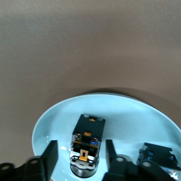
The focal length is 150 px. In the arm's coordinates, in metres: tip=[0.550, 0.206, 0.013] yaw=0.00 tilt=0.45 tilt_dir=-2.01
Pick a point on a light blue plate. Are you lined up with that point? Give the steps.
Light blue plate: at (128, 117)
Where the gripper would land: (82, 147)
Gap right in the image: about 0.047 m
Gap up in the image: about 0.036 m
Image right, in the arm's axes = (cos(yaw), sin(yaw)) = (cos(0.00), sin(0.00)) = (1.000, 0.000)
Image up, in the arm's axes = (-sin(yaw), cos(yaw)) = (0.000, 1.000)
Move = gap right * image right + gap up * image up = 0.047 * (1.000, 0.000) + 0.036 * (0.000, 1.000) = (0.047, 0.036) m
Goal = tip + move = (0.550, 0.206) + (0.047, 0.036) = (0.597, 0.242) m
Length of the move = sqrt(0.047^2 + 0.036^2) = 0.059 m
Lined up (within 0.02 m)? 0.059 >= 0.02, so no
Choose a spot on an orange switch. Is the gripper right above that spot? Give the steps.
Orange switch: at (86, 147)
Where the gripper would land: (82, 147)
Gap right in the image: about 0.010 m
Gap up in the image: about 0.021 m
Image right, in the arm's axes = (cos(yaw), sin(yaw)) = (cos(0.00), sin(0.00)) = (1.000, 0.000)
Image up, in the arm's axes = (-sin(yaw), cos(yaw)) = (0.000, 1.000)
Move = gap right * image right + gap up * image up = 0.010 * (1.000, 0.000) + 0.021 * (0.000, 1.000) = (0.010, 0.021) m
Goal = tip + move = (0.550, 0.206) + (0.010, 0.021) = (0.560, 0.227) m
Length of the move = sqrt(0.010^2 + 0.021^2) = 0.023 m
Lined up (within 0.02 m)? 0.023 >= 0.02, so no
